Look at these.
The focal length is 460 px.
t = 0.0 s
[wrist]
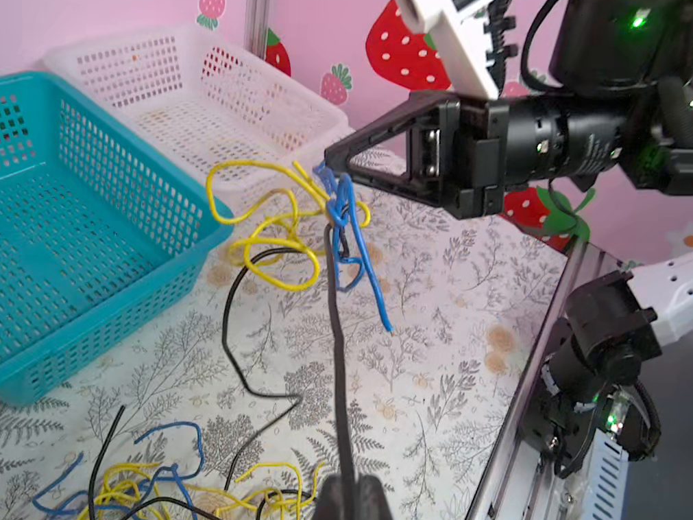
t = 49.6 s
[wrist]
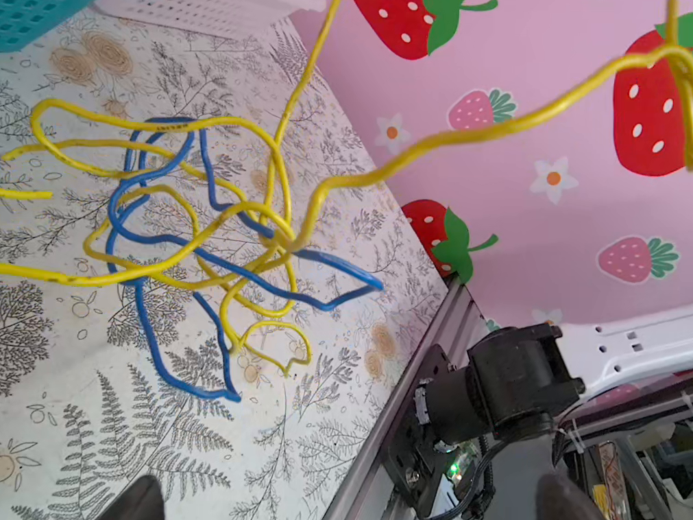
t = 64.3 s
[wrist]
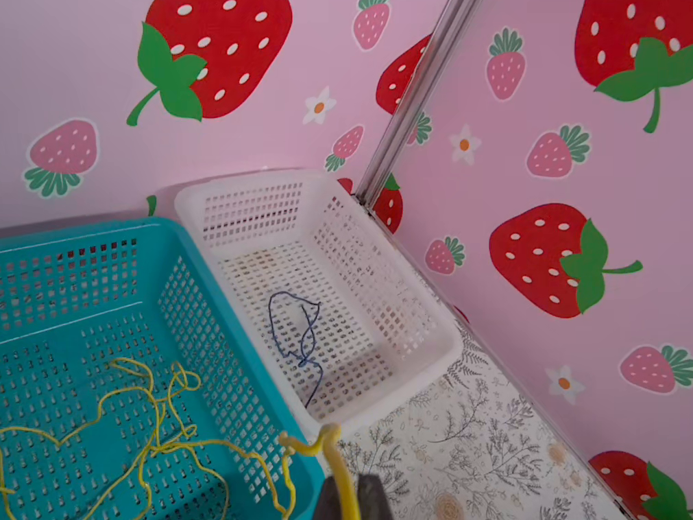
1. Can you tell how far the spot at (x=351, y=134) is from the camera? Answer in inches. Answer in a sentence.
I'd estimate 31.3 inches.
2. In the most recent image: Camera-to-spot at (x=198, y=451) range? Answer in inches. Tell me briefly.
Estimated at 19.4 inches.
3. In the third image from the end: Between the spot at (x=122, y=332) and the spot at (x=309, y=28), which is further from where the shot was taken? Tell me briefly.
The spot at (x=309, y=28).
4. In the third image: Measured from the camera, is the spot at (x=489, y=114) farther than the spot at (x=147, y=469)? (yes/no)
yes
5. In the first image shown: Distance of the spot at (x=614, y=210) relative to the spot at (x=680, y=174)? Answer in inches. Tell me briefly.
roughly 19.4 inches
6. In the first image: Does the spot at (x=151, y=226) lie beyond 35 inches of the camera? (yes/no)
no
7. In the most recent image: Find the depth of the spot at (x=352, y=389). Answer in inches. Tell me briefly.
Close to 24.1 inches.
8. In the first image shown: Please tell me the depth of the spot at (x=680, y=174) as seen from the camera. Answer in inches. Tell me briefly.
Maybe 11.5 inches.
